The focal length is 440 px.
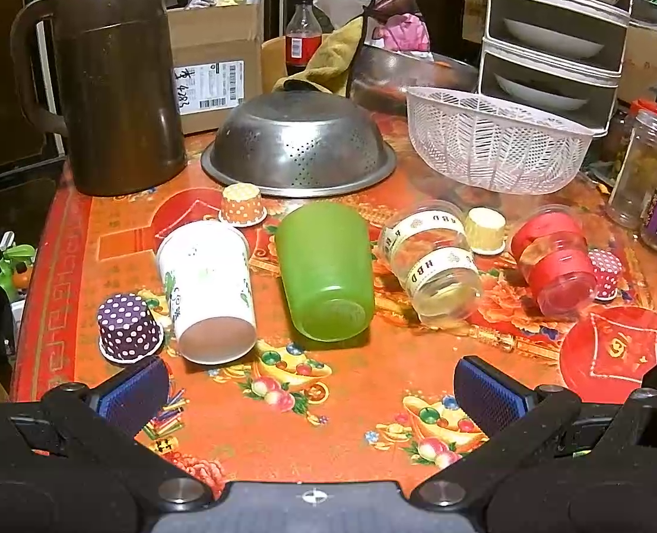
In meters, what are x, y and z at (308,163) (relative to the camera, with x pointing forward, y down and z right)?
(0.481, -0.114, -0.021)

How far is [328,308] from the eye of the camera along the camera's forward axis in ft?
0.930

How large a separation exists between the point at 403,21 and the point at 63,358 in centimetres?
66.6

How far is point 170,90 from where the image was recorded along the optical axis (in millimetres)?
478

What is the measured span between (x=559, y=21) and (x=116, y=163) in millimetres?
622

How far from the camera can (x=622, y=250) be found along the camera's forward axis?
43.3cm

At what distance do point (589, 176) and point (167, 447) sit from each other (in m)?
0.635

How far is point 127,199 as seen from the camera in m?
0.470

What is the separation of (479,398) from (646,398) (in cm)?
5.1

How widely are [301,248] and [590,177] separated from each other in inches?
19.80

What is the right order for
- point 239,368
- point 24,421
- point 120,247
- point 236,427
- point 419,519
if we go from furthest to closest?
point 120,247 > point 239,368 > point 236,427 > point 24,421 > point 419,519

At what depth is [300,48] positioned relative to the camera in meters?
0.648

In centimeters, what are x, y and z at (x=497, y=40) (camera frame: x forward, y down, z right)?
(56.8, -33.8, 25.7)

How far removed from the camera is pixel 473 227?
0.400 metres

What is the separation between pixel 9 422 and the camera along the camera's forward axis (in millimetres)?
69

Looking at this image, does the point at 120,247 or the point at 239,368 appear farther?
the point at 120,247

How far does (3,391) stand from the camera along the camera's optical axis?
2.506 feet

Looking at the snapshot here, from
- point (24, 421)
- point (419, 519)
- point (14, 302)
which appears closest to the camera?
point (419, 519)

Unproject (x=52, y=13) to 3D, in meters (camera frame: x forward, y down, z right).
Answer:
(0.354, -0.277, -0.299)

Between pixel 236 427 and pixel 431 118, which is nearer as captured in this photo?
pixel 236 427

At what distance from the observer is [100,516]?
0.048 m

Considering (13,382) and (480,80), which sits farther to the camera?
(480,80)

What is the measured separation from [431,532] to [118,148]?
505 millimetres
